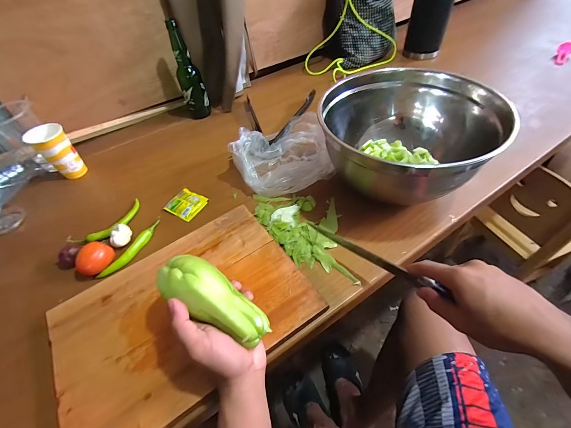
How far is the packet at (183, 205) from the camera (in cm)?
58.3
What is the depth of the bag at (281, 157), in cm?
60.9
